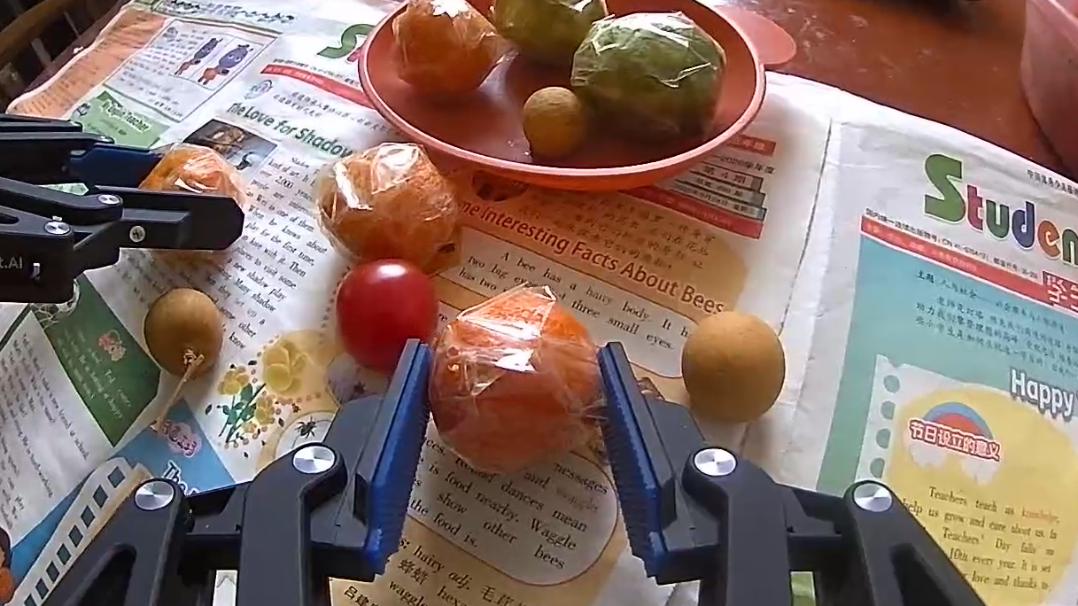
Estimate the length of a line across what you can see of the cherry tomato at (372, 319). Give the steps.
Actual span ≈ 2.8 cm
Opposite edges: (343, 344), (426, 274)
Span in pixels = sqrt((426 - 343)^2 + (344 - 274)^2) = 109 px
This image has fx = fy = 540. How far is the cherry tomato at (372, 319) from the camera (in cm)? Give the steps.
Distance from the camera = focal length * actual span / span in pixels = 540 * 2.8 / 109 = 13.9 cm
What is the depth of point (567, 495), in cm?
11.7
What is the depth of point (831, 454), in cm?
11.2
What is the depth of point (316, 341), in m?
0.152
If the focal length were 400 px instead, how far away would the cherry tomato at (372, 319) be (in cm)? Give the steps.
Distance from the camera = focal length * actual span / span in pixels = 400 * 2.8 / 109 = 10.3 cm
